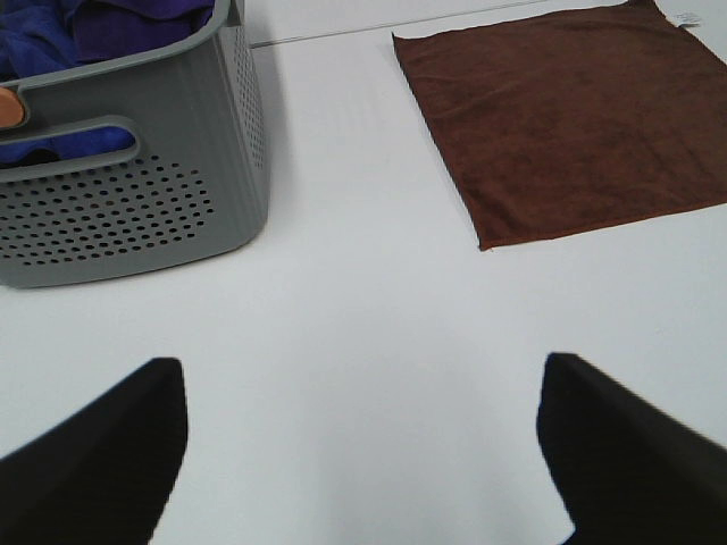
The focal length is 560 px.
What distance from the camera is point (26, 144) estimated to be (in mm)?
357

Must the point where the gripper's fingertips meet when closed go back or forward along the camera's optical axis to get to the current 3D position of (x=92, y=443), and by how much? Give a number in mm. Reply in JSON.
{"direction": "back", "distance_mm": 38}

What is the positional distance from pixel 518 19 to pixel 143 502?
71.0 centimetres

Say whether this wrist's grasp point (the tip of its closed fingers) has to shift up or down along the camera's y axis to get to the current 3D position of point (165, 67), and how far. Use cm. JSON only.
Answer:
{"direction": "up", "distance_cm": 13.5}

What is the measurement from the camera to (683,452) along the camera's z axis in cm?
8.0

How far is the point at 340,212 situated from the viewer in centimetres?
49.9

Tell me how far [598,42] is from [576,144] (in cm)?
18.6

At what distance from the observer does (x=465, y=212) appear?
49.0 cm

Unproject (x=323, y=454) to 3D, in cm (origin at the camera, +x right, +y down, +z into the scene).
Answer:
(-2.5, 13.3, 36.1)

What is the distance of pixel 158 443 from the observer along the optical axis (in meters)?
0.105

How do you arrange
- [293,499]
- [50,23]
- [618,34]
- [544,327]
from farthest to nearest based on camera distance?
[618,34] → [50,23] → [544,327] → [293,499]

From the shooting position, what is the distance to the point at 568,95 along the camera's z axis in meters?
0.586

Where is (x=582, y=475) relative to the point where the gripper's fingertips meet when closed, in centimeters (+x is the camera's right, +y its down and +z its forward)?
(4.0, 1.0, -1.8)

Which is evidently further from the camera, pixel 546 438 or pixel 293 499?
pixel 293 499

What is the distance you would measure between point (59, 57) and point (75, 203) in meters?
0.176

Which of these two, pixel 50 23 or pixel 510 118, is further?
pixel 510 118

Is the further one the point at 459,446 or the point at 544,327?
the point at 544,327

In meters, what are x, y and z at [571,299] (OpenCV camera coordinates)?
(0.160, 0.039, 0.427)

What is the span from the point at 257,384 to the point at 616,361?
9.87 inches

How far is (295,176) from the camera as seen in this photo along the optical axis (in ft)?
1.747

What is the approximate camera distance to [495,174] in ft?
1.698

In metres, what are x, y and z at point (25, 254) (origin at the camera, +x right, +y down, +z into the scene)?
(-0.249, 0.005, 0.420)

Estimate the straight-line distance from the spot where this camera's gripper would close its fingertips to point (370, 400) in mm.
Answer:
272

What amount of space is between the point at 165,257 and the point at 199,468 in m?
0.171

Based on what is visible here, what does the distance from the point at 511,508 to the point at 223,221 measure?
0.936 ft

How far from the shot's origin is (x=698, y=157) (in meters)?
0.517

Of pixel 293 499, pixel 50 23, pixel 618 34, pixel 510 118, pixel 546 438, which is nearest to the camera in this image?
pixel 546 438
